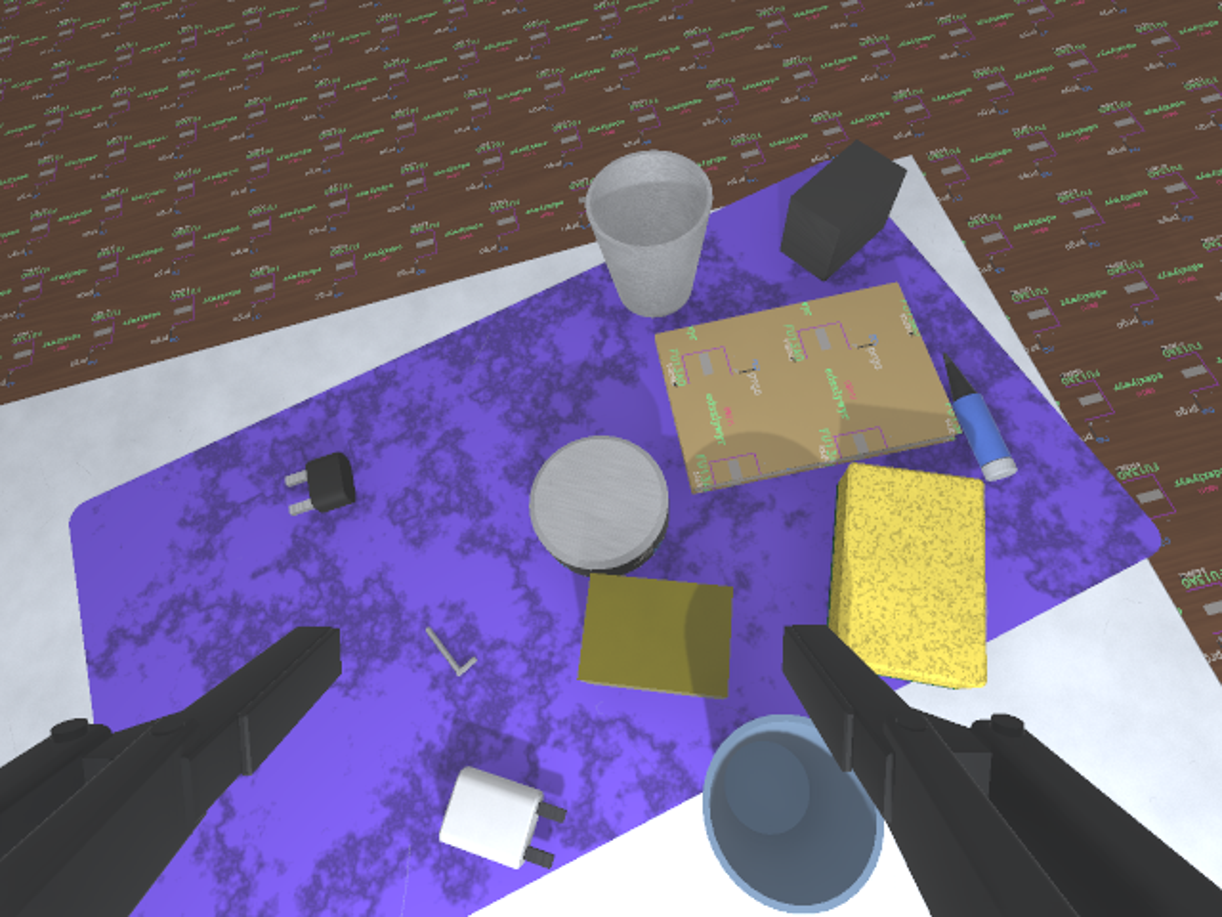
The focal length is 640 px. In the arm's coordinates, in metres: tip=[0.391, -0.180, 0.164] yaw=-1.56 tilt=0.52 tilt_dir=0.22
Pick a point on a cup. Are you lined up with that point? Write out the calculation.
Cup: at (789, 818)
Where the gripper would land: (630, 684)
Gap right in the image ≈ 0.079 m
Gap up in the image ≈ -0.067 m
Image right, in the arm's axes = (cos(yaw), sin(yaw)) = (cos(-1.56), sin(-1.56)) = (0.011, -1.000)
Image up, in the arm's axes = (-sin(yaw), cos(yaw)) = (1.000, 0.011)
Move = gap right · image right + gap up · image up = 0.079 · (0.011, -1.000) + (-0.067) · (1.000, 0.011) = (-0.066, -0.080) m
Goal = tip + move = (0.391, -0.180) + (-0.066, -0.080) = (0.325, -0.260) m
Length of the move = √((-0.066)² + (-0.080)²) = 0.104 m
Lined up (within 0.02 m)? 0.104 ≥ 0.02, so no
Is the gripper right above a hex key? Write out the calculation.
Hex key: at (447, 656)
Where the gripper would land: (630, 684)
Gap right in the image ≈ -0.116 m
Gap up in the image ≈ 0.019 m
Image right, in the arm's axes = (cos(yaw), sin(yaw)) = (cos(-1.56), sin(-1.56)) = (0.011, -1.000)
Image up, in the arm's axes = (-sin(yaw), cos(yaw)) = (1.000, 0.011)
Move = gap right · image right + gap up · image up = -0.116 · (0.011, -1.000) + 0.019 · (1.000, 0.011) = (0.018, 0.116) m
Goal = tip + move = (0.391, -0.180) + (0.018, 0.116) = (0.409, -0.064) m
Length of the move = √(0.018² + 0.116²) = 0.117 m
Lined up (within 0.02 m)? 0.117 ≥ 0.02, so no
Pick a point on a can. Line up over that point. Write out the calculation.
Can: at (600, 505)
Where the gripper would land: (630, 684)
Gap right in the image ≈ -0.018 m
Gap up in the image ≈ 0.101 m
Image right, in the arm's axes = (cos(yaw), sin(yaw)) = (cos(-1.56), sin(-1.56)) = (0.011, -1.000)
Image up, in the arm's axes = (-sin(yaw), cos(yaw)) = (1.000, 0.011)
Move = gap right · image right + gap up · image up = -0.018 · (0.011, -1.000) + 0.101 · (1.000, 0.011) = (0.101, 0.019) m
Goal = tip + move = (0.391, -0.180) + (0.101, 0.019) = (0.492, -0.161) m
Length of the move = √(0.101² + 0.019²) = 0.103 m
Lined up already (within 0.02 m)? 0.103 ≥ 0.02, so no
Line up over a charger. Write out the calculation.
Charger: at (497, 818)
Where the gripper would land: (630, 684)
Gap right in the image ≈ -0.075 m
Gap up in the image ≈ -0.065 m
Image right, in the arm's axes = (cos(yaw), sin(yaw)) = (cos(-1.56), sin(-1.56)) = (0.011, -1.000)
Image up, in the arm's axes = (-sin(yaw), cos(yaw)) = (1.000, 0.011)
Move = gap right · image right + gap up · image up = -0.075 · (0.011, -1.000) + (-0.065) · (1.000, 0.011) = (-0.066, 0.074) m
Goal = tip + move = (0.391, -0.180) + (-0.066, 0.074) = (0.325, -0.106) m
Length of the move = √((-0.066)² + 0.074²) = 0.099 m
Lined up already (within 0.02 m)? 0.099 ≥ 0.02, so no
